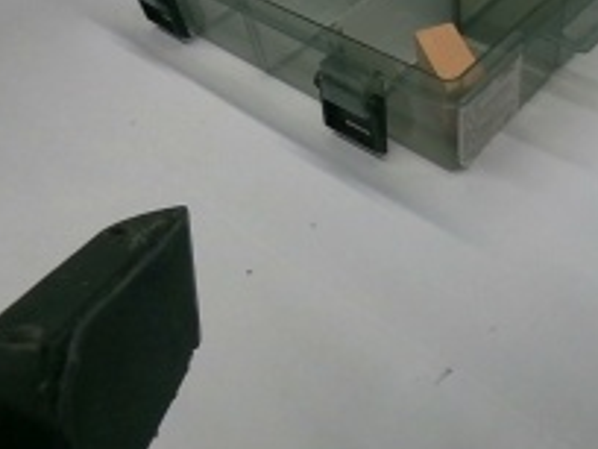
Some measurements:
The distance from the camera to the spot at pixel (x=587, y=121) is 21 cm.
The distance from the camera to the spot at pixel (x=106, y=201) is 24 cm.
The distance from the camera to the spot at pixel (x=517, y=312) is 17 cm.
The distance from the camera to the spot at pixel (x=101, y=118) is 27 cm.
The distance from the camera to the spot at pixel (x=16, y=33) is 32 cm.
